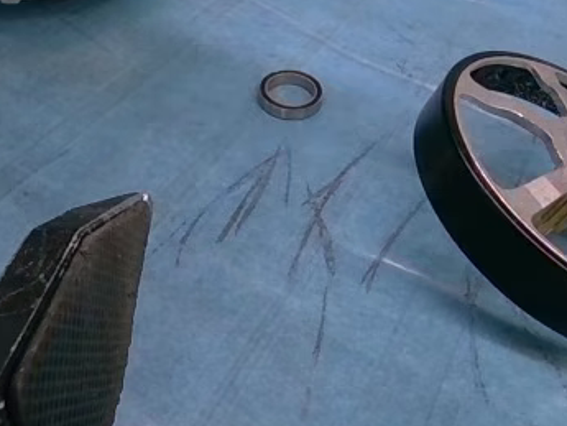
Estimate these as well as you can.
How far into the scene is pixel column 378, row 236, counting from the camera? Answer in a sentence. -> From where the picture was taken, pixel column 378, row 236 is about 17.1 centimeters away.
Please tell me the depth of the rotor at column 562, row 189 as seen from the camera. Answer in a sentence. -> The rotor at column 562, row 189 appears at a camera distance of 14.7 centimeters.
which is deeper pixel column 469, row 423 or pixel column 327, row 91
Answer in a sentence. -> Of the two, pixel column 469, row 423 and pixel column 327, row 91, the farther is pixel column 327, row 91.
please estimate depth for pixel column 138, row 204
Answer in a sentence. -> From the viewpoint of this photo, pixel column 138, row 204 is 10.0 centimeters away.
